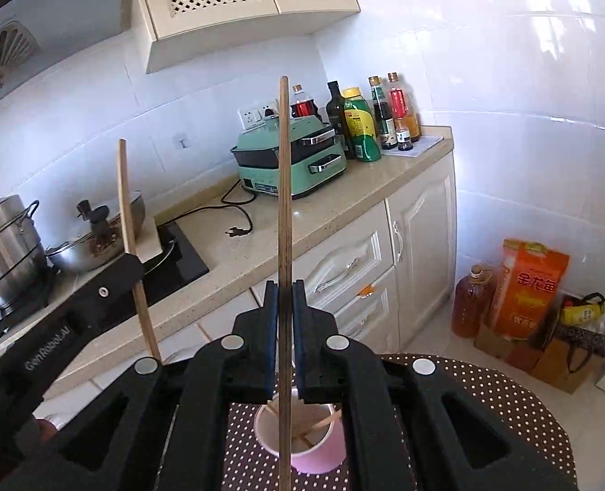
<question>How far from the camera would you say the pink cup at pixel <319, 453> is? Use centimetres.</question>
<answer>21.3 cm</answer>
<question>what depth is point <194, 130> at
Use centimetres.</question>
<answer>91.3 cm</answer>
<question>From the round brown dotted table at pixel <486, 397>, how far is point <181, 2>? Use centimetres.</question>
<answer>105.6 cm</answer>
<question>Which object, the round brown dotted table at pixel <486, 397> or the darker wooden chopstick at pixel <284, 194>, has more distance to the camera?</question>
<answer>the round brown dotted table</answer>
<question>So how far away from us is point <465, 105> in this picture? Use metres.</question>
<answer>0.685 m</answer>
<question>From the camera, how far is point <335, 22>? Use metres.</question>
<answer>0.855 m</answer>
